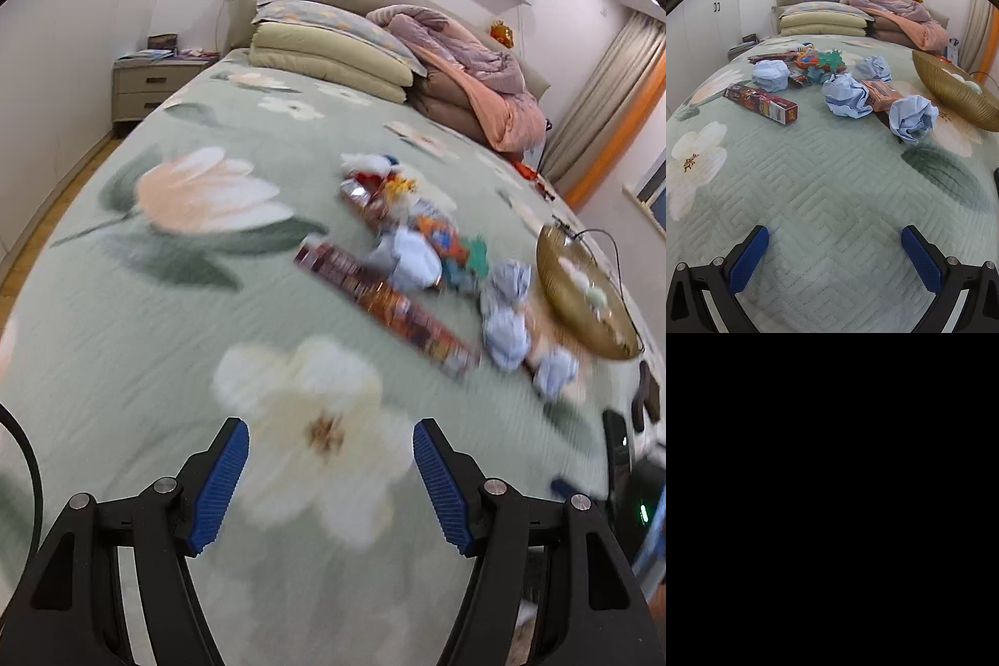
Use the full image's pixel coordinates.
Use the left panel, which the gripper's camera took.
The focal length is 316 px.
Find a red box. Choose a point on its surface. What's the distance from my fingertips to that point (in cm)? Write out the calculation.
Where the fingertips would meet: at (327, 424), depth ~ 13.1 cm
Red box: at (382, 301), depth ~ 24.3 cm
Ahead = object depth - fingertip depth = 24.3 - 13.1 = 11.2 cm
Right of the fingertips ~ 4.3 cm
Down from the fingertips ~ -6.6 cm
Total distance = sqrt(ahead**2 + right**2 + down**2) = sqrt(11.2**2 + 4.3**2 + (-6.6)**2) = 13.7 cm
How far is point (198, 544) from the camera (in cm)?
6.2
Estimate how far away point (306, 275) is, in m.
0.251
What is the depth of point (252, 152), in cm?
33.9
